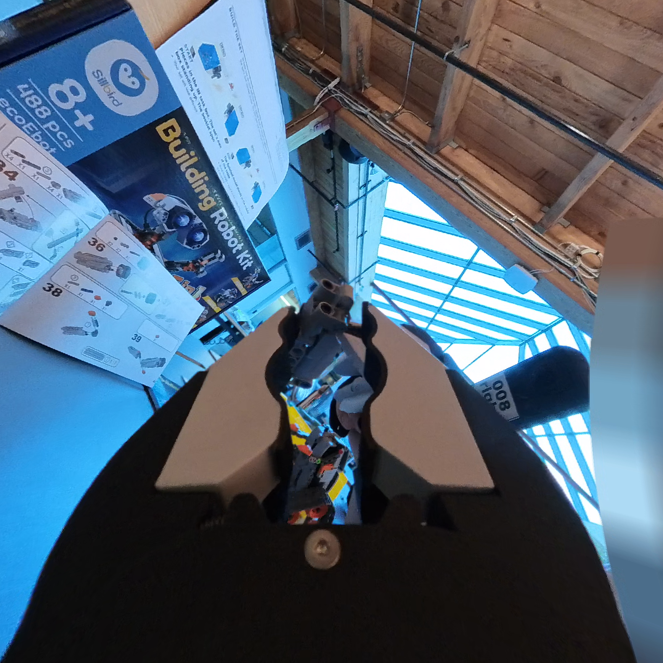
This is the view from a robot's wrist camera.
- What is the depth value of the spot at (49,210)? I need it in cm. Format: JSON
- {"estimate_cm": 22.6}
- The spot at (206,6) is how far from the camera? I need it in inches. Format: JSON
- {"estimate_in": 13.4}
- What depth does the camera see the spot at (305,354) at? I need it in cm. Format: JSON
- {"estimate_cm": 14.5}
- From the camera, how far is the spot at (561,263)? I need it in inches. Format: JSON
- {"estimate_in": 97.4}
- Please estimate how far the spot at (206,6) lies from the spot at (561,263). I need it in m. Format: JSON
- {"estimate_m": 2.918}
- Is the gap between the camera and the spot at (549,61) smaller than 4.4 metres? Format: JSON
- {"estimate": true}
